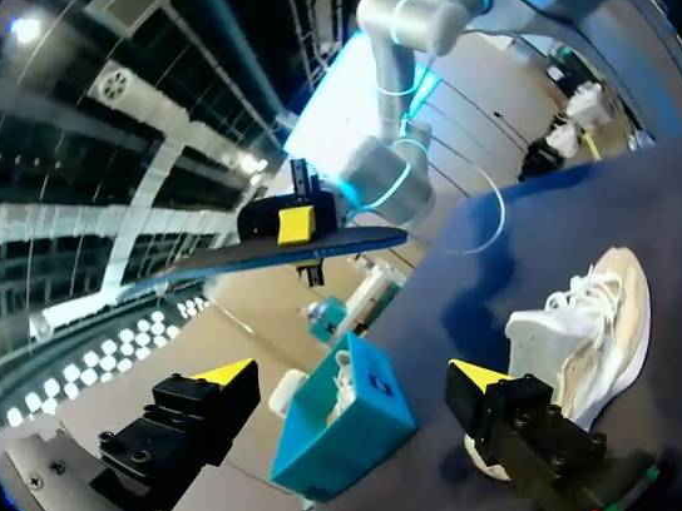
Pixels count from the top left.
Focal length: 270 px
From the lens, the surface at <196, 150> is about 441.3 cm away.
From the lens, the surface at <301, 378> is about 208.5 cm away.
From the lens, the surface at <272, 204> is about 27.7 cm away.
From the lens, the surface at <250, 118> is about 502.8 cm away.
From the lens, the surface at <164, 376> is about 167.1 cm away.
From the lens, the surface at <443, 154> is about 205.6 cm away.
